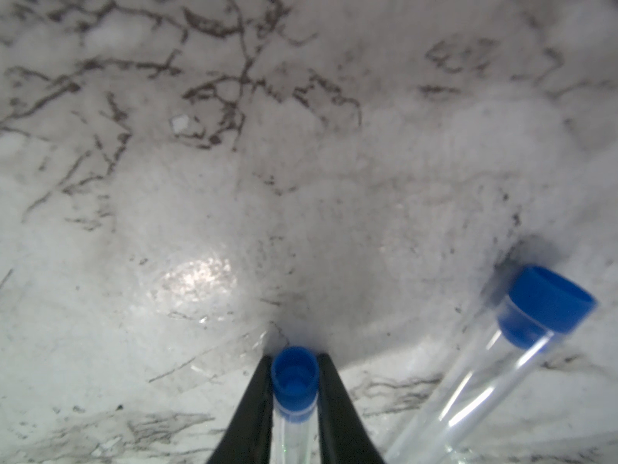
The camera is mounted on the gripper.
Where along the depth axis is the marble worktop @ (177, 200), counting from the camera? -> about 66 mm
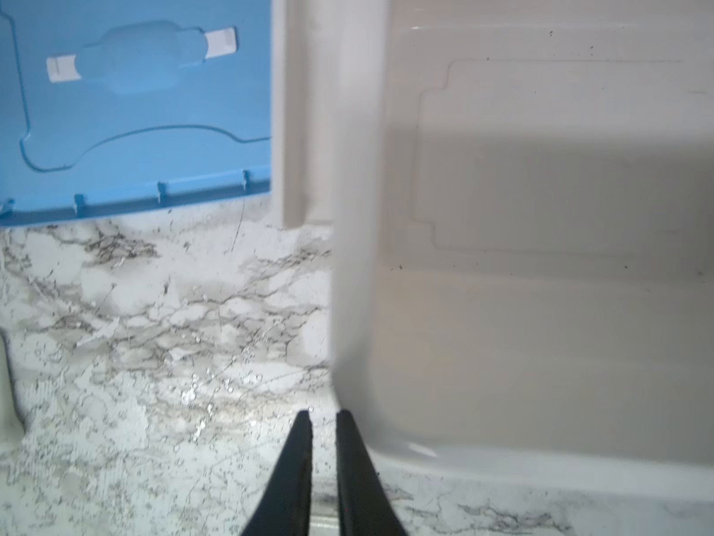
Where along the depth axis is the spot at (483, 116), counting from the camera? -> about 253 mm
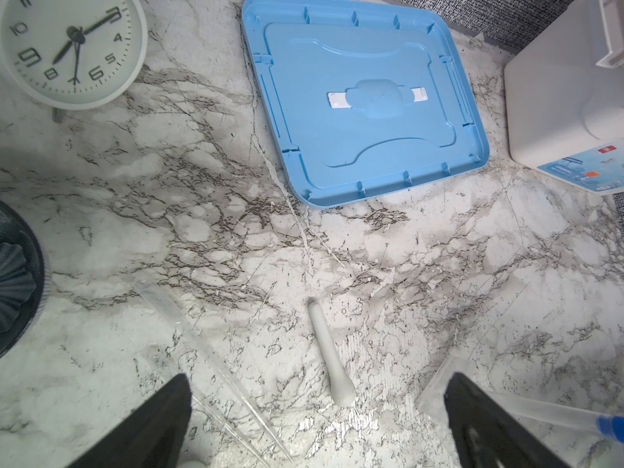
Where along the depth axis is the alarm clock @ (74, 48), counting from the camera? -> about 196 mm
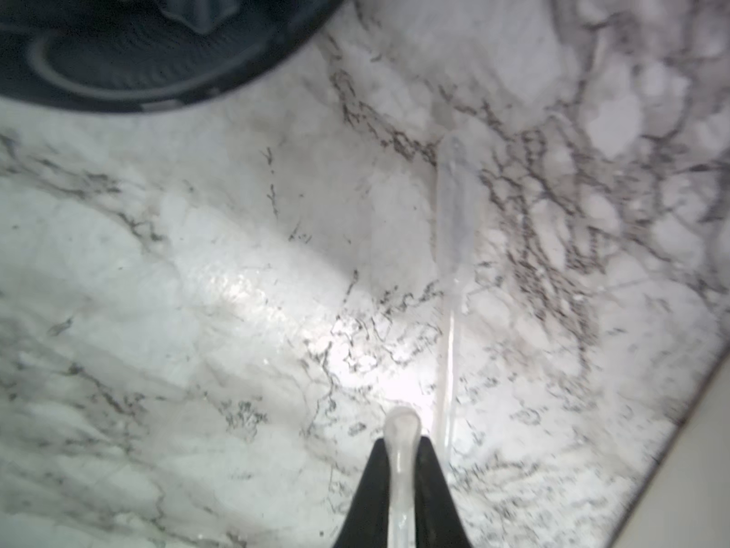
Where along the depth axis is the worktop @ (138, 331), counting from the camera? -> about 133 mm
